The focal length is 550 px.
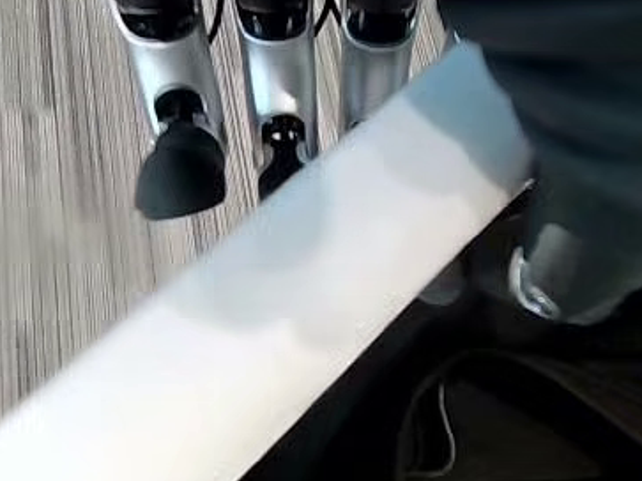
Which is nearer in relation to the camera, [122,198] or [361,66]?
[361,66]

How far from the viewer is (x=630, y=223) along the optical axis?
7.6 cm

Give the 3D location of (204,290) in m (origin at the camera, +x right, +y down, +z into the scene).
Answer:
(-0.020, 0.009, 0.097)

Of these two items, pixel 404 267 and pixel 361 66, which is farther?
pixel 361 66

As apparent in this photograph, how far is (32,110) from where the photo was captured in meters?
0.645

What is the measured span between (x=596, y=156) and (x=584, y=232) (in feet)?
0.060

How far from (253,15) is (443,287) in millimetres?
77

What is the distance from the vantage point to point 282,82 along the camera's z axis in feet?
0.472

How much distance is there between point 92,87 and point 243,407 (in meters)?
0.672

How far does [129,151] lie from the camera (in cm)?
67.4

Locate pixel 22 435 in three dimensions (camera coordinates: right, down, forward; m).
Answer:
(-0.047, 0.031, 0.091)

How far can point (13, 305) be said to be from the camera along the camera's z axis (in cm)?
59.8

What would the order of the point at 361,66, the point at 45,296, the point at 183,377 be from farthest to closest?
the point at 45,296, the point at 361,66, the point at 183,377

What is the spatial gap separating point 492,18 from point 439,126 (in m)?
0.044

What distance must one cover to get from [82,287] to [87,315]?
0.032m

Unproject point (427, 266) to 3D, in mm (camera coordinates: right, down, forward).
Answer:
(21, 5, 108)

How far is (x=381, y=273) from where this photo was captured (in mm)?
103

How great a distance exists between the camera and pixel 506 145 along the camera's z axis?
0.361 ft

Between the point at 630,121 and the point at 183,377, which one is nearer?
the point at 630,121

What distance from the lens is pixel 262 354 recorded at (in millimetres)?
96

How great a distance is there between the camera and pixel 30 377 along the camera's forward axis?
590 millimetres

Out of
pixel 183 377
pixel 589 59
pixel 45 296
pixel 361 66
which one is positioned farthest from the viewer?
pixel 45 296

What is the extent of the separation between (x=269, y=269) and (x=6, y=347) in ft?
1.942
